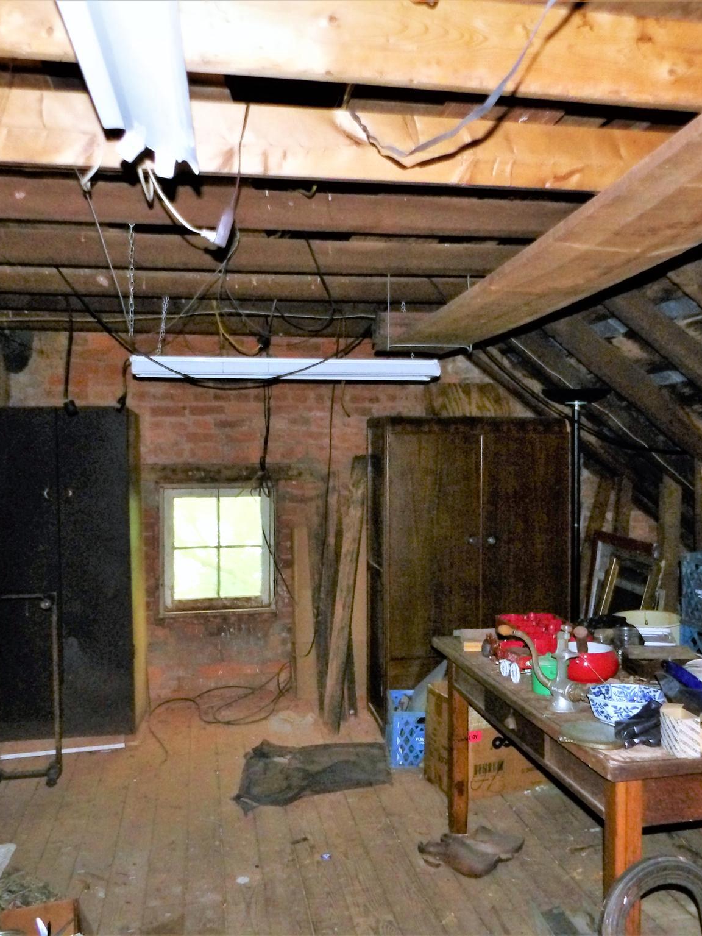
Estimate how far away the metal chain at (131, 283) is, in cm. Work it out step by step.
Endpoints: (131, 224), (131, 342)
Actual size ≈ 30.2 cm
Size in pixels = 342 − 224 = 118 px
Focal length ≈ 860 px
Distance from the camera = focal length × actual size ÷ size in pixels = 860 × 30.2 ÷ 118 = 220.1 cm
